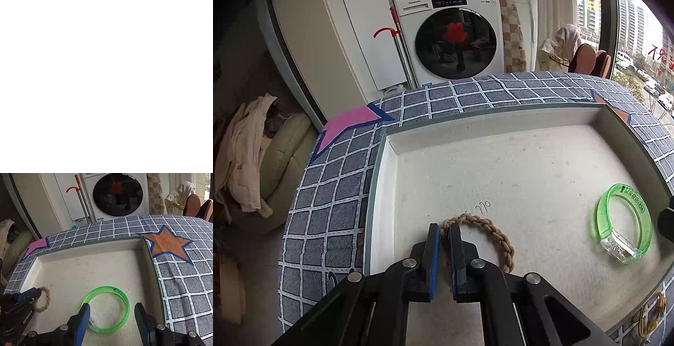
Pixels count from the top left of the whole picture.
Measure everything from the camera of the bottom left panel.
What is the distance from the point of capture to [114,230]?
33.3 centimetres

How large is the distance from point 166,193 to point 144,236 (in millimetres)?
1166

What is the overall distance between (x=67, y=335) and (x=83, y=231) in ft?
1.134

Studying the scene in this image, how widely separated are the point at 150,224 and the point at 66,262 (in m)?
0.267

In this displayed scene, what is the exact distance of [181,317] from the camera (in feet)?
0.417

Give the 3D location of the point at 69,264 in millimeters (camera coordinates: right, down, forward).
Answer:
(-90, 11, 263)

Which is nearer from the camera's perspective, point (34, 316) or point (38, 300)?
point (34, 316)

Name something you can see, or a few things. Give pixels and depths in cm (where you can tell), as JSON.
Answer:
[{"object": "green bangle", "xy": [107, 309]}, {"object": "checked cloth", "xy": [206, 291], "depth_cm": 13.9}]

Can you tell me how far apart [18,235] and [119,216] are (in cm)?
108.7

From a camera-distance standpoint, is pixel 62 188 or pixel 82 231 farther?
pixel 62 188

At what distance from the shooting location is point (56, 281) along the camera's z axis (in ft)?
0.767

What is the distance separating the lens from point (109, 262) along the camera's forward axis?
23.8cm

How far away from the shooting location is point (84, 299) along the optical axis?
17.2cm

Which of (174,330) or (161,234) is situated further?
(161,234)

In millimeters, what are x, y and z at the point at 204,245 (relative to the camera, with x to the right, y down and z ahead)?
(264, -54, 220)

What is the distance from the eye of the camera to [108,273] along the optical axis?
0.218 meters

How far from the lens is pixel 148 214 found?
3.792 feet

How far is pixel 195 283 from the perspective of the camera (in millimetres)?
159
